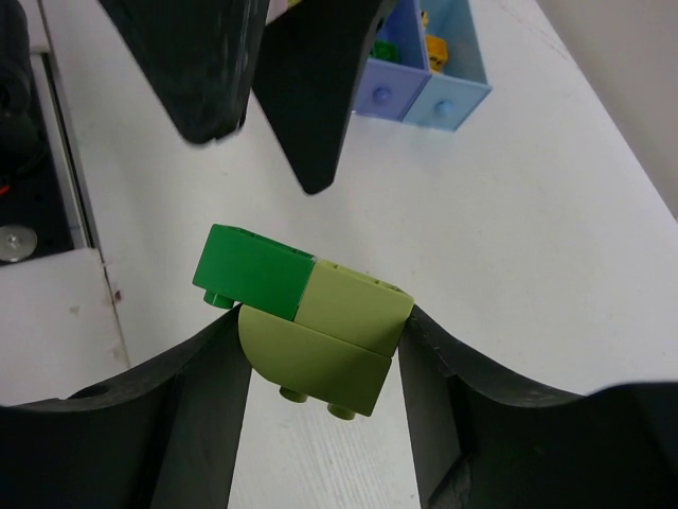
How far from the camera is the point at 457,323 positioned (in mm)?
411

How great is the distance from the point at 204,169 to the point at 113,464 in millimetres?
362

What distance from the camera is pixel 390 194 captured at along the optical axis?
0.443 metres

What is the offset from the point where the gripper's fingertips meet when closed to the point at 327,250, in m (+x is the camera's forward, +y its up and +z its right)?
(0.249, 0.026, -0.007)

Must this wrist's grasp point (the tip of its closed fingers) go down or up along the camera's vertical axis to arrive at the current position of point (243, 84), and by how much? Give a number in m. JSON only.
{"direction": "up", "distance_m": 0.054}

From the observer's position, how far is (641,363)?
46.5 cm

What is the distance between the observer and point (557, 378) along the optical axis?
42.4 centimetres

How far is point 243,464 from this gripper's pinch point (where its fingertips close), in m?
0.222

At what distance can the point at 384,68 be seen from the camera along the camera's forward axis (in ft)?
1.341

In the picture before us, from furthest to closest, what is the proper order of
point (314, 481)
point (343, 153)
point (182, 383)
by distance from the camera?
point (343, 153)
point (314, 481)
point (182, 383)

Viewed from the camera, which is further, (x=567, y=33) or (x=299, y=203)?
(x=567, y=33)

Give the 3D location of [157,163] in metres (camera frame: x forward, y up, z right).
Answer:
(0.377, 0.085, -0.166)

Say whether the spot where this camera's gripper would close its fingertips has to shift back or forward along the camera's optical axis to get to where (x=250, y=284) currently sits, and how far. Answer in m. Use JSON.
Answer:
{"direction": "back", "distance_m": 0.024}

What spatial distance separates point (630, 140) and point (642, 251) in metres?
0.190

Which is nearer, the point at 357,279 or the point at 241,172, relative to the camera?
the point at 357,279

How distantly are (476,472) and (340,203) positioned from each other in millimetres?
369

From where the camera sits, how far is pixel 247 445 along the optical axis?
317 mm

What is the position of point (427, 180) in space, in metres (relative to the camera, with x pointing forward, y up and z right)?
(0.467, 0.085, 0.096)

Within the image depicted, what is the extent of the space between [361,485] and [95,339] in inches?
9.21

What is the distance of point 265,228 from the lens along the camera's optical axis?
386mm

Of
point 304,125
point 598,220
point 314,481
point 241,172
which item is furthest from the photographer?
point 598,220

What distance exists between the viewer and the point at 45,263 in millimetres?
318

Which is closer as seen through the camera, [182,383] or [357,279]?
[182,383]

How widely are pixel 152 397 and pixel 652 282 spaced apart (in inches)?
24.20

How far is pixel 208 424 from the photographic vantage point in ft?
0.318

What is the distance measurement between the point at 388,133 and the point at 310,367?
0.395 m

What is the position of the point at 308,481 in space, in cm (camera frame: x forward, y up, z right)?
(32.1, -17.3, -2.5)
